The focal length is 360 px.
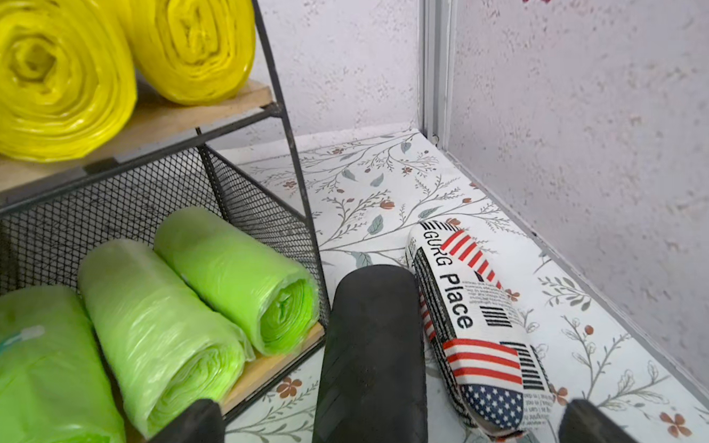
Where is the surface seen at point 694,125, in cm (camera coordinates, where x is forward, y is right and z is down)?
(21.2, 22.4, -5.9)

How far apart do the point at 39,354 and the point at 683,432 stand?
35.2 centimetres

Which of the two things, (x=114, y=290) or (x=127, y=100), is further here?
(x=114, y=290)

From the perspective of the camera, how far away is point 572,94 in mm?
312

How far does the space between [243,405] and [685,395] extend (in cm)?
27.0

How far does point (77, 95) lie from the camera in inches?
4.65

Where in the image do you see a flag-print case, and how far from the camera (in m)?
(482, 331), 0.211 m

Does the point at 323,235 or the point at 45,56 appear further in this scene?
the point at 323,235

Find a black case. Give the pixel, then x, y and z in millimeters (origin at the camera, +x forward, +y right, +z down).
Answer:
(370, 375), at (193, 9, 77)

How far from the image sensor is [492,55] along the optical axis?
413mm

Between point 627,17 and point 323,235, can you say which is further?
point 323,235

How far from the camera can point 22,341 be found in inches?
8.15

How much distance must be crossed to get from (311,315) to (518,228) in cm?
21.3

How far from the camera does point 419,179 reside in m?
0.421

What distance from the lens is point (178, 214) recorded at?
0.957 ft

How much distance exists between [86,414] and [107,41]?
15.0 centimetres

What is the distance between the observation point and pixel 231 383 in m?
0.221

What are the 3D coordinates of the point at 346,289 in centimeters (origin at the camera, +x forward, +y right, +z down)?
(25.5, -0.4, 4.5)

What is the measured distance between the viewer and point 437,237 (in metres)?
0.277
